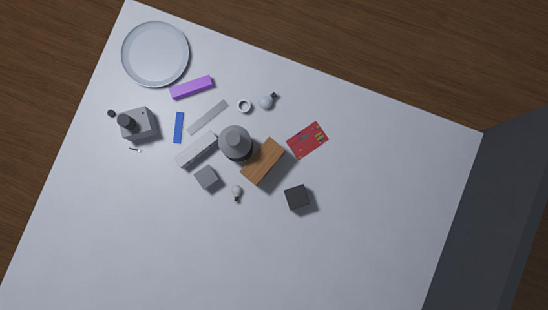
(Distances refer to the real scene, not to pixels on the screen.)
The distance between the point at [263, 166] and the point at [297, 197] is 4 inches.
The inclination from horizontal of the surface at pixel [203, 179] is 0 deg.
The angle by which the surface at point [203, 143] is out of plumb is 89 deg.
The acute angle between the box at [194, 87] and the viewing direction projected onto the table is 74 deg.
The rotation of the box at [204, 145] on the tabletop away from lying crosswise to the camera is 38 deg.
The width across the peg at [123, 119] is 1 inch.
